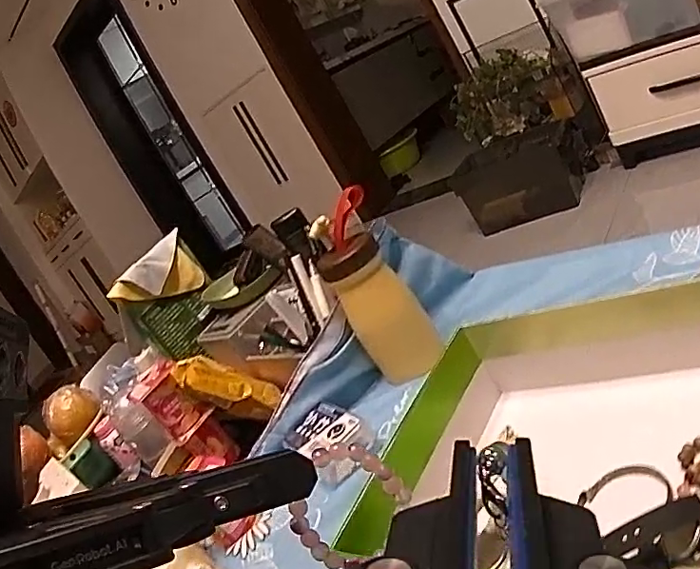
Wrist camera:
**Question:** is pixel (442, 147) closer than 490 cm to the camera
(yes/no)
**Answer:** yes

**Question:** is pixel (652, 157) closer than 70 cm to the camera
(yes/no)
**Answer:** no

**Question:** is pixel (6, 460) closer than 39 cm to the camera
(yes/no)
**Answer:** yes

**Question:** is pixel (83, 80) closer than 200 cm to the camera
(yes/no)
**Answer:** no

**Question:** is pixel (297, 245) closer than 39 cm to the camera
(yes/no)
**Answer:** no

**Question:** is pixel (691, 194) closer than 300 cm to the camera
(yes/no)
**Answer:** yes

